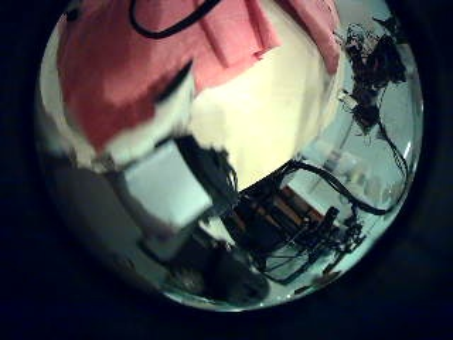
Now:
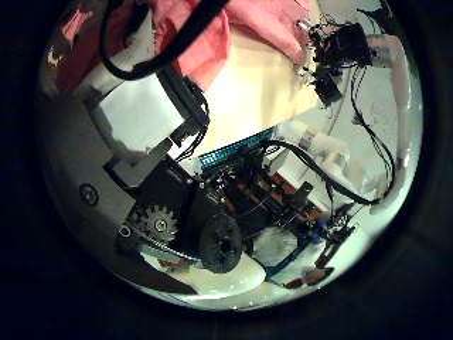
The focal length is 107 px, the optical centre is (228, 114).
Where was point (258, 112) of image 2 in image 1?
[293, 138]
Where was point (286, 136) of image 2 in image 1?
[312, 157]
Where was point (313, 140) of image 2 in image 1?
[339, 162]
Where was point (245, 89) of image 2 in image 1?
[288, 115]
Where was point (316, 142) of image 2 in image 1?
[342, 163]
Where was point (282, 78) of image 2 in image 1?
[318, 96]
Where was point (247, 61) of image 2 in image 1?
[294, 78]
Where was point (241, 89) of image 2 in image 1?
[284, 115]
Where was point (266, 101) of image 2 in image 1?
[303, 124]
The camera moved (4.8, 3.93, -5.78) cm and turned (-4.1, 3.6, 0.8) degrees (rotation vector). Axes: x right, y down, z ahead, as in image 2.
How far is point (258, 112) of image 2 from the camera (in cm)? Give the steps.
Match in image 1: (293, 138)
Lens distortion: too large to triangulate
Estimated depth ≈ 26.8 cm
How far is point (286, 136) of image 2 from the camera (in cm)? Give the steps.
Match in image 1: (312, 157)
Lens distortion: too large to triangulate
Estimated depth ≈ 40.2 cm
